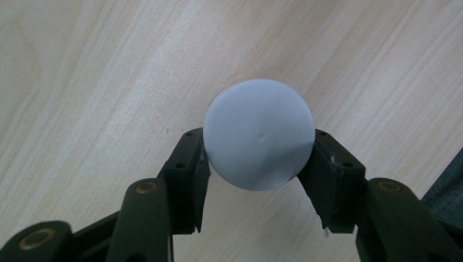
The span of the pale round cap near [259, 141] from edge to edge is 4.1 cm.
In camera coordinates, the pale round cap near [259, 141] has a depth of 8.4 cm.
